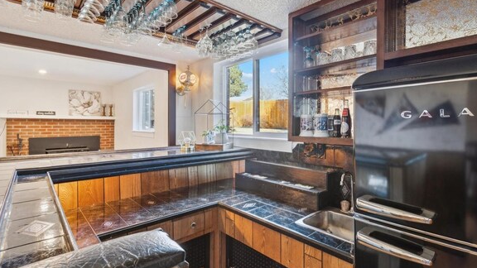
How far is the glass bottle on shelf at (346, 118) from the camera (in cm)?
171.7
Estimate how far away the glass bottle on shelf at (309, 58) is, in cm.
199.9
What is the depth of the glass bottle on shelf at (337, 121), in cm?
178.2
